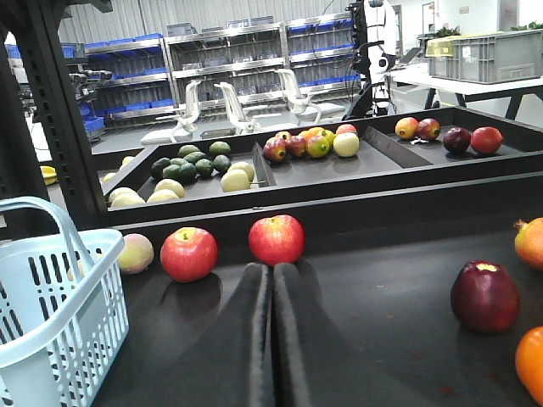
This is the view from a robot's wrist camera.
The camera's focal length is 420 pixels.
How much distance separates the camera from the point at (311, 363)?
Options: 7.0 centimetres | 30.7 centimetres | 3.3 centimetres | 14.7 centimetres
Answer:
7.0 centimetres
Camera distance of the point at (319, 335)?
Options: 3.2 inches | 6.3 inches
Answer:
3.2 inches
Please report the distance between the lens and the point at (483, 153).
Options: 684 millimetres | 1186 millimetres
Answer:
1186 millimetres
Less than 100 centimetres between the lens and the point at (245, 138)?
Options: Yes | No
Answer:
No
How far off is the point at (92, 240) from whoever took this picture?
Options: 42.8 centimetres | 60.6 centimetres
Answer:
60.6 centimetres
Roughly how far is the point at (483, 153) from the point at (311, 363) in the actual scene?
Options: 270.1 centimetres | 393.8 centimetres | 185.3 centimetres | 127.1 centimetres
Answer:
127.1 centimetres
